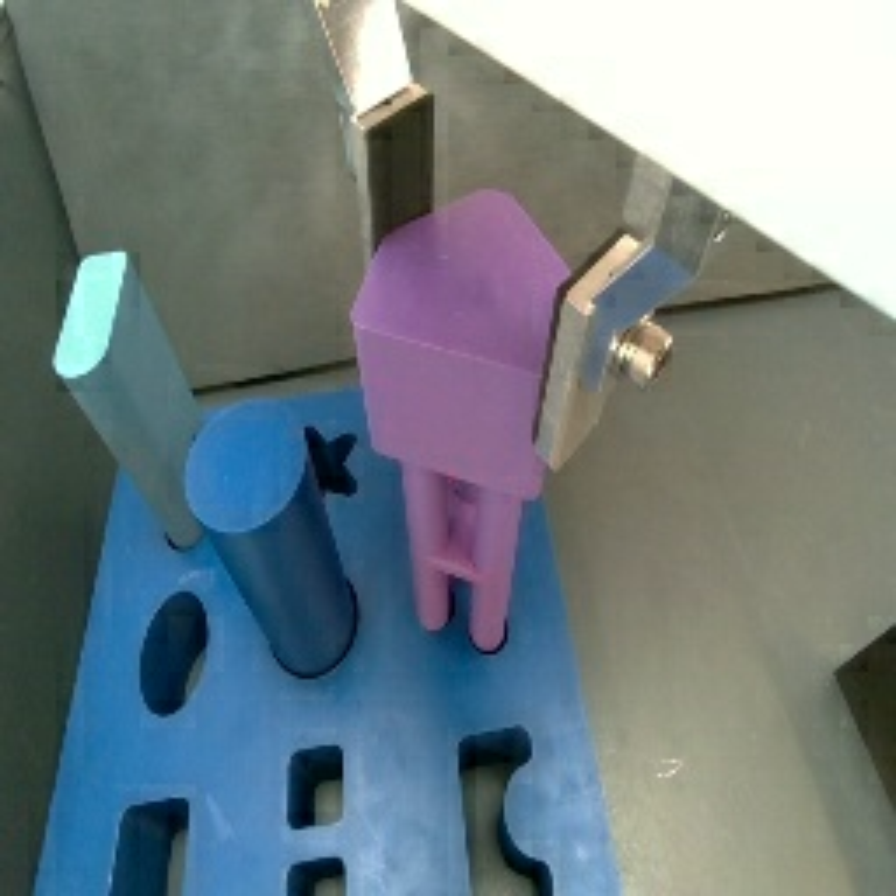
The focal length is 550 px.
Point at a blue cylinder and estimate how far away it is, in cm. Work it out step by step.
Location: (253, 488)
Edge pixels: (223, 558), (326, 524)
Apparent span = sqrt((326 - 223)^2 + (558 - 524)^2) = 108 px
True span: about 3.6 cm
Distance = focal length * true span / apparent span = 550 * 3.6 / 108 = 18.3 cm
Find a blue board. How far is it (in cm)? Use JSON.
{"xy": [239, 761], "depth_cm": 23.6}
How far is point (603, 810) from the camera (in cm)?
22.0
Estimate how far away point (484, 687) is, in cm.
24.5
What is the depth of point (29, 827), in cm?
26.9
